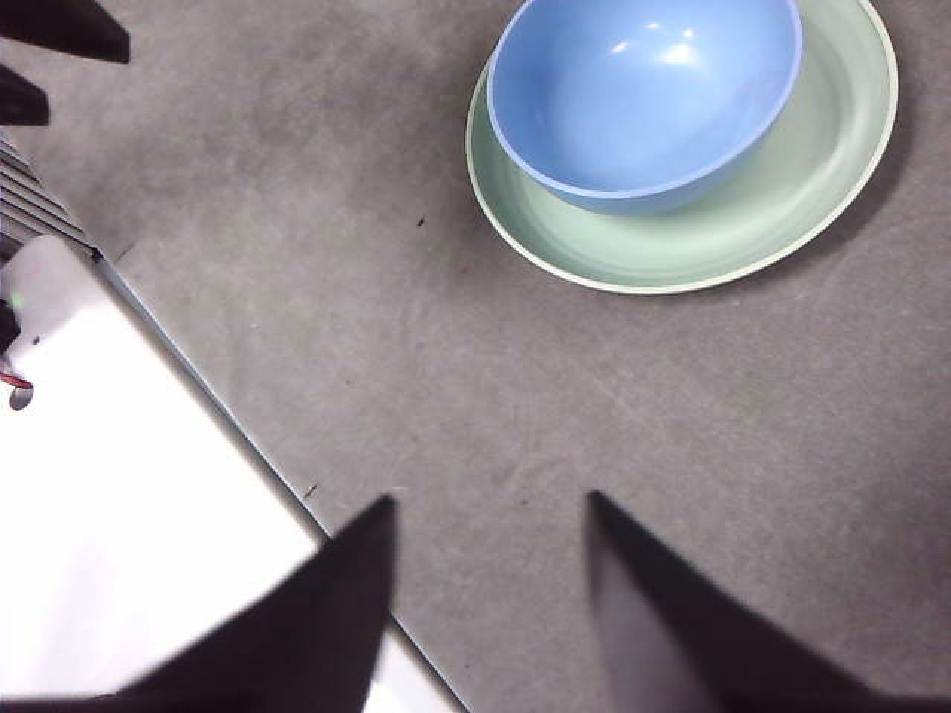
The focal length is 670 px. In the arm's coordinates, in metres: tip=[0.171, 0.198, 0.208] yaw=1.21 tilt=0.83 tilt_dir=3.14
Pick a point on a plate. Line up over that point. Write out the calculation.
Plate: at (773, 208)
Spot straight below the gripper: (640, 581)
Gap right in the image ≈ 0.074 m
Gap up in the image ≈ 0.157 m
Image right, in the arm's axes = (cos(yaw), sin(yaw)) = (cos(1.21), sin(1.21)) = (0.353, 0.936)
Image up, in the arm's axes = (-sin(yaw), cos(yaw)) = (-0.936, 0.353)
Move = gap right × image right + gap up × image up = 0.074 × (0.353, 0.936) + 0.157 × (-0.936, 0.353) = (-0.121, 0.125) m
Target = tip + move = (0.171, 0.198) + (-0.121, 0.125) = (0.050, 0.323) m
Length of the move = √((-0.121)² + 0.125²) = 0.174 m
Already lined up (within 0.02 m)? 0.174 ≥ 0.02, so no
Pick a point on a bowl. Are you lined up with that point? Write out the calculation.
Bowl: at (647, 89)
Spot straight below the gripper: (640, 581)
Gap right in the image ≈ 0.025 m
Gap up in the image ≈ 0.239 m
Image right, in the arm's axes = (cos(yaw), sin(yaw)) = (cos(1.21), sin(1.21)) = (0.353, 0.936)
Image up, in the arm's axes = (-sin(yaw), cos(yaw)) = (-0.936, 0.353)
Move = gap right × image right + gap up × image up = 0.025 × (0.353, 0.936) + 0.239 × (-0.936, 0.353) = (-0.215, 0.108) m
Target = tip + move = (0.171, 0.198) + (-0.215, 0.108) = (-0.044, 0.306) m
Length of the move = √((-0.215)² + 0.108²) = 0.241 m
Lined up (within 0.02 m)? 0.241 ≥ 0.02, so no
